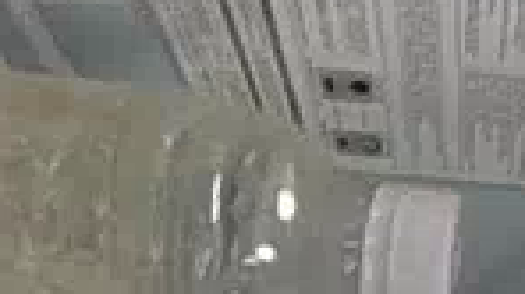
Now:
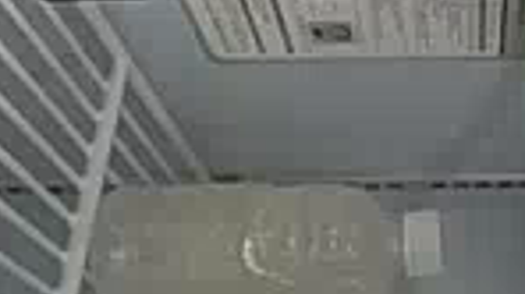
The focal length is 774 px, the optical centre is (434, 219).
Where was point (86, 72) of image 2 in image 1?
hidden
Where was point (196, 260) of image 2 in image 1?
out of view
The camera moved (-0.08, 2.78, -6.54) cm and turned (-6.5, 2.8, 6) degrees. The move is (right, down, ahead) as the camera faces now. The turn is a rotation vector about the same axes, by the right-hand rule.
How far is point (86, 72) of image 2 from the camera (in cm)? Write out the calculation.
In image 1: hidden, so can't triangulate
Depth by eye ≈ 34.0 cm
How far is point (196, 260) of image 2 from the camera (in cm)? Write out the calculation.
In image 1: out of view, so can't triangulate
Depth by eye ≈ 33.2 cm
